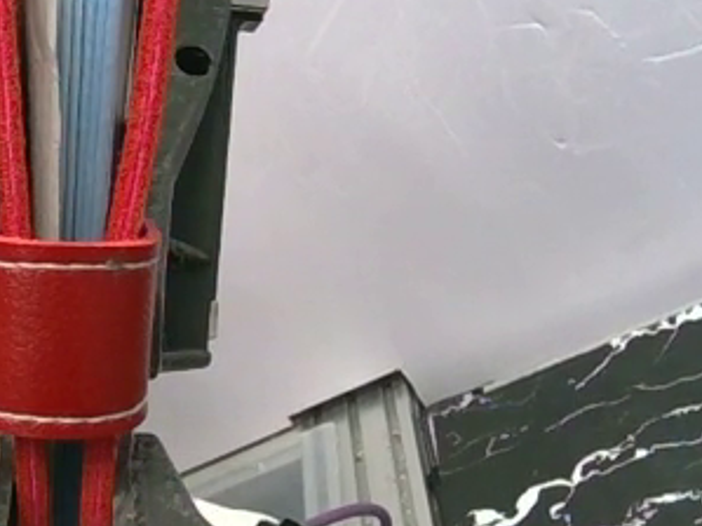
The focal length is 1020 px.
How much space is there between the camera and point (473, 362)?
786 millimetres

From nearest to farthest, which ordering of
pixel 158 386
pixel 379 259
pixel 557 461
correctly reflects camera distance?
pixel 557 461
pixel 379 259
pixel 158 386

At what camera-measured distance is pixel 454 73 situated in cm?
68.7

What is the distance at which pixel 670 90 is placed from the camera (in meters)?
0.704

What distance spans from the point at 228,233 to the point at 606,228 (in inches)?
10.15

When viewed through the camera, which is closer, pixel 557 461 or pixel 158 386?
pixel 557 461

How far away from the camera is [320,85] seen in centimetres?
68.3

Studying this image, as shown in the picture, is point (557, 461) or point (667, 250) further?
point (667, 250)

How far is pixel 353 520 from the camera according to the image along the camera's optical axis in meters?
0.698

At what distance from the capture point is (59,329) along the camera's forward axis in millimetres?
117

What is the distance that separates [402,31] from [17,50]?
0.565 meters

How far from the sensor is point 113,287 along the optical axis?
119 mm

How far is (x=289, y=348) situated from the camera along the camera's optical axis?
0.786m

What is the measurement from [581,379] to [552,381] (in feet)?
0.065

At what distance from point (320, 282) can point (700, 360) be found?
25.0 centimetres

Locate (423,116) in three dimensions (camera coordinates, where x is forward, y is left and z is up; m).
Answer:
(0.699, -0.043, 0.095)

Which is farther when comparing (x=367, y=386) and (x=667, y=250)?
(x=367, y=386)

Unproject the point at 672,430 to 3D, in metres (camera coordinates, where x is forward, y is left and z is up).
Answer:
(0.644, -0.183, -0.100)

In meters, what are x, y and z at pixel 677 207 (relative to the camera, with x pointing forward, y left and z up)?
(0.746, -0.211, 0.035)

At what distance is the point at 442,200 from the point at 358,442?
0.188 m

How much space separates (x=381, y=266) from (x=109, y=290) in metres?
0.637

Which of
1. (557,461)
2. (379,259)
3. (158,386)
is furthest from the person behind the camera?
(158,386)

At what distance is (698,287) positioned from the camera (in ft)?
2.416
